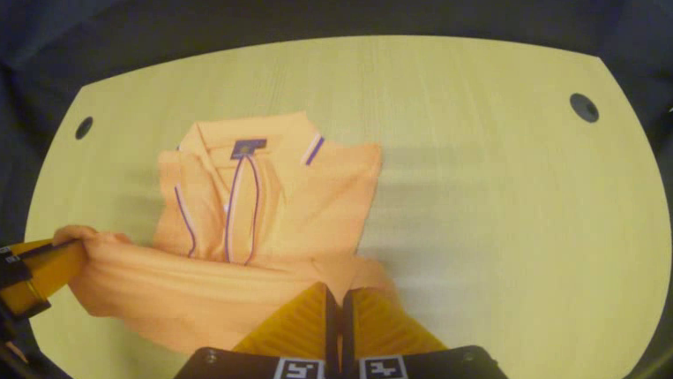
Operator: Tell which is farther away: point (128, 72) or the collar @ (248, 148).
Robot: point (128, 72)
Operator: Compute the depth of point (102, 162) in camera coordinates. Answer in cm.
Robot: approximately 36.3 cm
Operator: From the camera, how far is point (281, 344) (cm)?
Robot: approximately 9.0 cm
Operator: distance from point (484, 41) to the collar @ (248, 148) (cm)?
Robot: approximately 44.3 cm
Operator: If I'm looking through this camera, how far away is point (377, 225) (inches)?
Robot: approximately 11.1 in
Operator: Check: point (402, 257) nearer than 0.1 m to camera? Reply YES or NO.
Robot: NO
